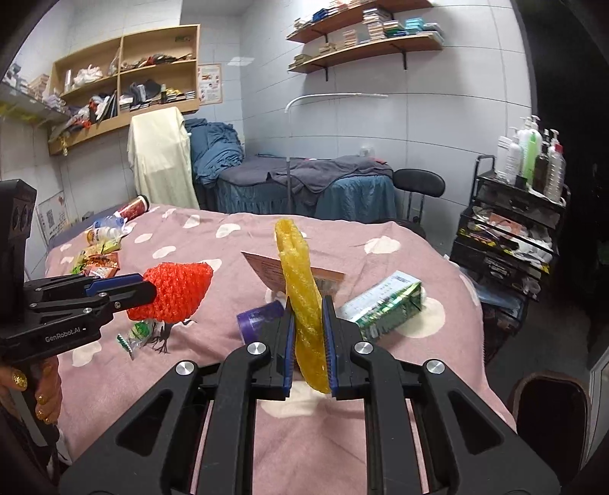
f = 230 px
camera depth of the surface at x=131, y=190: 164.8 cm
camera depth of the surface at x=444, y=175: 109.1 cm
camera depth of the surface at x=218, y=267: 42.9 cm
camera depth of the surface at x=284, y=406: 18.9 cm
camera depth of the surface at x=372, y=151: 142.7 cm
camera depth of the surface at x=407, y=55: 93.3 cm
